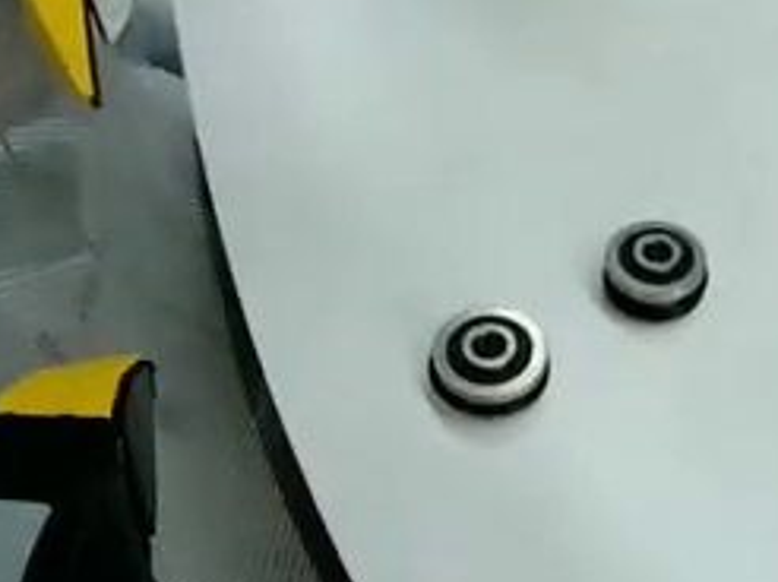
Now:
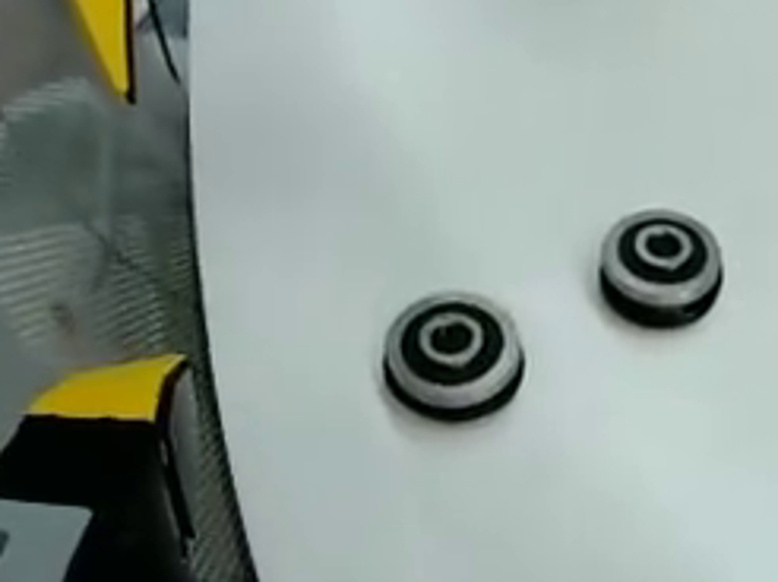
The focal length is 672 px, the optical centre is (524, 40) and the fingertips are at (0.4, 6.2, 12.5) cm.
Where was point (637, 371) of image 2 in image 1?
[642, 362]
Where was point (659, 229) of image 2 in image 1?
[653, 237]
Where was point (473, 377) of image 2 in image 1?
[509, 377]
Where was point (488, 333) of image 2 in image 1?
[519, 339]
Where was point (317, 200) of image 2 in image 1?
[336, 227]
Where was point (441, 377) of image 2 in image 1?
[482, 379]
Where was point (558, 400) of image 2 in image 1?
[577, 391]
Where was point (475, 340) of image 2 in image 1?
[510, 345]
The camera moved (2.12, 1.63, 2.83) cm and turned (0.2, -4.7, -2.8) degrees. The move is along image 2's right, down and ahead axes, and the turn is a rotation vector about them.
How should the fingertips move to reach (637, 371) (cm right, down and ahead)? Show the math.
In image 1: (642, 362)
Lens distortion: large, but it mostly cancels out here
Corrected for the turn = (642, 362) rotated by (-0.2, 4.7, 2.8) degrees = (684, 377)
Shift in x = 684 - 637 = 47 px
Pixels from centre = 684 - 524 = 160 px
Depth = (focal length * move right - pixels from centre * move ahead) / shift = (672 * 2.12 - 160 * 2.83) / 47 = (1424.64 - 452.8) / 47 = 971.84 / 47 = 20.7 cm
Right of the camera ~ 3.8 cm
Down from the camera ~ 11.3 cm
Offset = (right, down, depth) - fingertips = (3.8, 11.3, 20.7) - (0.4, 6.2, 12.5) = (3.4, 5.1, 8.2) cm
Between the fingers? no
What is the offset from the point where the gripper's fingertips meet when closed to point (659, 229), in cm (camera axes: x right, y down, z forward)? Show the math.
In image 1: (653, 237)
Lens distortion: small
Corrected for the turn = (653, 237) rotated by (-0.2, 4.7, 2.8) degrees = (701, 251)
Shift in x = 701 - 659 = 42 px
Pixels from centre = 701 - 524 = 177 px
Depth = (focal length * move right - pixels from centre * move ahead) / shift = (672 * 2.12 - 177 * 2.83) / 42 = (1424.64 - 500.91) / 42 = 923.73 / 42 = 22.0 cm
Right of the camera ~ 4.6 cm
Down from the camera ~ 6.4 cm
Offset = (right, down, depth) - fingertips = (4.6, 6.4, 22.0) - (0.4, 6.2, 12.5) = (4.2, 0.2, 9.5) cm
Between the fingers? no
